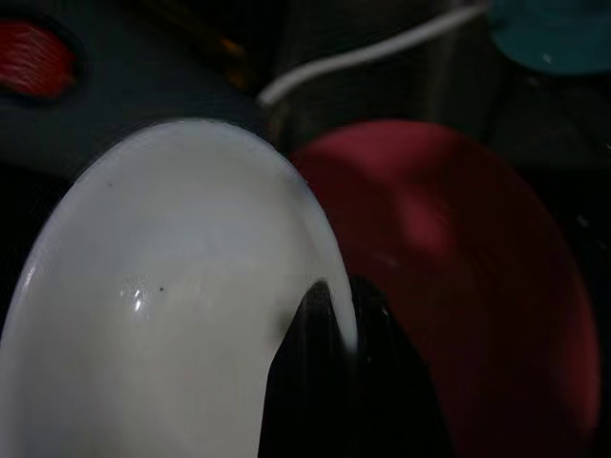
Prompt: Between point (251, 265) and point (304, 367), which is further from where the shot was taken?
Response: point (251, 265)

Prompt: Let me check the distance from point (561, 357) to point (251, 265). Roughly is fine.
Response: about 12 cm

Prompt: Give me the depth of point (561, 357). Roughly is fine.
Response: about 14 cm

